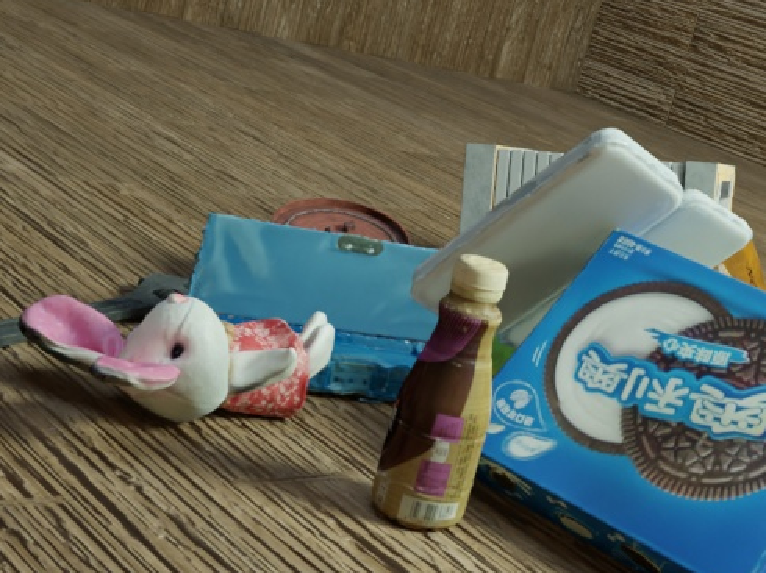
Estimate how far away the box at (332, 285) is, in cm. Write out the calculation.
Edge pixels: (188, 288), (434, 326)
True span: about 18.6 cm
Span in the image = sqrt((434 - 188)^2 + (326 - 288)^2) = 249 px
Focal length: about 1430 px
Depth = focal length * true span / span in the image = 1430 * 18.6 / 249 = 106.8 cm
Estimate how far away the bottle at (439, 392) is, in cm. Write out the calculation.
Edge pixels: (483, 255), (410, 527)
True span: about 17.1 cm
Span in the image = sqrt((483 - 410)^2 + (527 - 255)^2) = 282 px
Depth = focal length * true span / span in the image = 1430 * 17.1 / 282 = 86.7 cm
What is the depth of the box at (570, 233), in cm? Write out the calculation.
Edge pixels: (411, 295), (738, 216)
True span: about 24.9 cm
Span in the image = sqrt((738 - 411)^2 + (295 - 216)^2) = 336 px
Depth = focal length * true span / span in the image = 1430 * 24.9 / 336 = 106.0 cm
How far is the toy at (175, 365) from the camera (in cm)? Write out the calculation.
Edge pixels: (30, 341), (334, 341)
True span: about 19.7 cm
Span in the image = 334 - 30 = 304 px
Depth = focal length * true span / span in the image = 1430 * 19.7 / 304 = 92.7 cm
